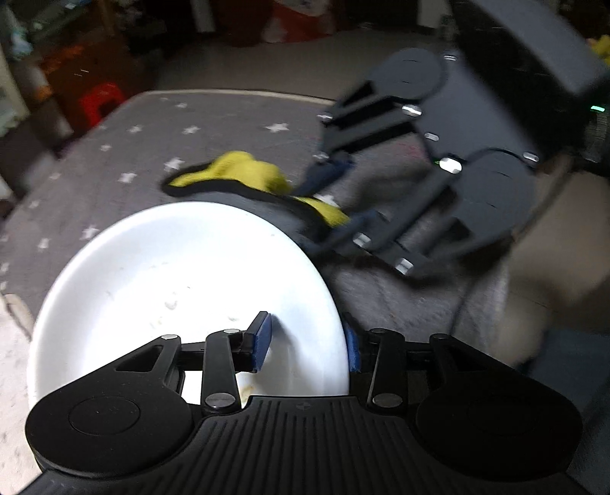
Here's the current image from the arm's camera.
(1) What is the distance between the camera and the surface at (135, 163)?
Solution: about 34.7 centimeters
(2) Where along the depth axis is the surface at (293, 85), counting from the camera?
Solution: about 199.8 centimeters
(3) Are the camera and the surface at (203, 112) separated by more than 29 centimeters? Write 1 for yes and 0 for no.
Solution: 1
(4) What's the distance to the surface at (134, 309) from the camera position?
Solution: about 17.1 centimeters
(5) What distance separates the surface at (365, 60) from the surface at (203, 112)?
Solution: about 260.8 centimeters
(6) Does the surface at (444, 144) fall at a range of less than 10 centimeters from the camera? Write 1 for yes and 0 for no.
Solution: 0
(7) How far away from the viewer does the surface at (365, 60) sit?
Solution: about 229.5 centimeters
